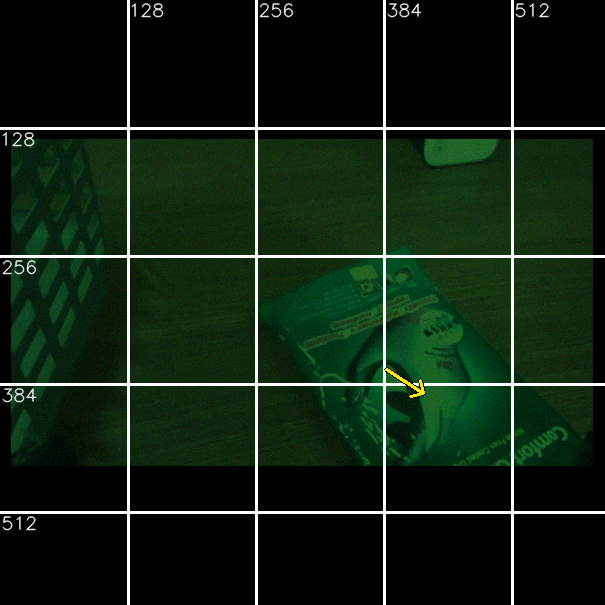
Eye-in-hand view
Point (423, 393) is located 22 centimeters from the end effector's fingertips.
